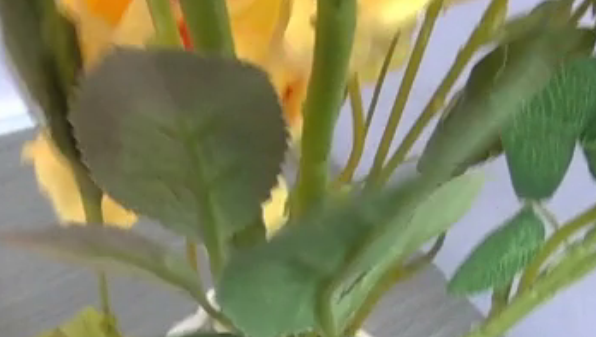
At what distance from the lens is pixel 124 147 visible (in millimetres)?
83

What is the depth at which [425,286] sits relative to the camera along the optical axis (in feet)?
1.91

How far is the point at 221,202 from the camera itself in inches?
3.37

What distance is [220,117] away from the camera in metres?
0.08

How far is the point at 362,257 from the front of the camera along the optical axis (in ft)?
0.32

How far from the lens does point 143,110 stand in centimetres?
7.9

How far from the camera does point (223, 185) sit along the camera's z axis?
84 mm

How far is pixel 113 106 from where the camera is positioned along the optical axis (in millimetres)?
80
